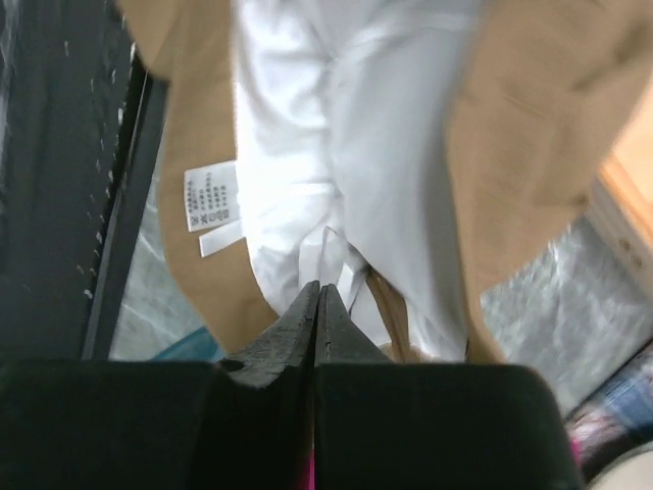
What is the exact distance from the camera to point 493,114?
16.9 cm

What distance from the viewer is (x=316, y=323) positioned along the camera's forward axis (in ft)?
0.342

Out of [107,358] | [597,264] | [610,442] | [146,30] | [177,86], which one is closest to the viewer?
[177,86]

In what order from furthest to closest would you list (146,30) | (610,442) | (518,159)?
1. (610,442)
2. (146,30)
3. (518,159)

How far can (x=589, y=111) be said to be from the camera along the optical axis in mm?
229

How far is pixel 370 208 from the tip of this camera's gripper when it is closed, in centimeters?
6.6

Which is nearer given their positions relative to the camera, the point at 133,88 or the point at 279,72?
the point at 279,72

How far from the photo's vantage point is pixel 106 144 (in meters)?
0.247

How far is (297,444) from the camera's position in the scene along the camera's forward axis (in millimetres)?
67

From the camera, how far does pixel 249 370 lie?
7.2 cm

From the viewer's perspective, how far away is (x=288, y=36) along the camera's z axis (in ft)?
0.588

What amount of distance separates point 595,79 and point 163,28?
0.247 metres

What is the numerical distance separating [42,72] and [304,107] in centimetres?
16.1

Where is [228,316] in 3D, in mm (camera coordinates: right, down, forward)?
(-50, 35, 190)

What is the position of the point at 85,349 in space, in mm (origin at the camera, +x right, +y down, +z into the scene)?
(-179, 76, 285)

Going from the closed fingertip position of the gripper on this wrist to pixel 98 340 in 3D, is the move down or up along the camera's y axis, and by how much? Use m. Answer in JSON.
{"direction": "down", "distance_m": 0.052}

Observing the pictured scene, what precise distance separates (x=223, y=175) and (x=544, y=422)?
189mm

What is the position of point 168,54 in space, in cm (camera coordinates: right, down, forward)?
(-9.3, -10.6, 22.3)

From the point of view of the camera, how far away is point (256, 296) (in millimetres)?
209

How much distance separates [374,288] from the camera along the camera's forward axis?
0.693 ft

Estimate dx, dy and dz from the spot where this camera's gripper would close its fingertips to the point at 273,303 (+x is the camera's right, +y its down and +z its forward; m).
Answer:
(-0.027, 0.014, 0.063)

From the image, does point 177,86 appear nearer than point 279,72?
Yes

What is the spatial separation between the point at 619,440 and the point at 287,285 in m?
0.406

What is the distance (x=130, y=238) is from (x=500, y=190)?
0.764 ft

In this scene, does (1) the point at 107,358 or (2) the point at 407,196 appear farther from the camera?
(1) the point at 107,358

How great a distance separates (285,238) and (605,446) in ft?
1.343

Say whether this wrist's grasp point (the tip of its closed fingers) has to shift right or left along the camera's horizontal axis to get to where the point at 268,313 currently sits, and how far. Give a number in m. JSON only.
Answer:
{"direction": "left", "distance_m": 0.029}
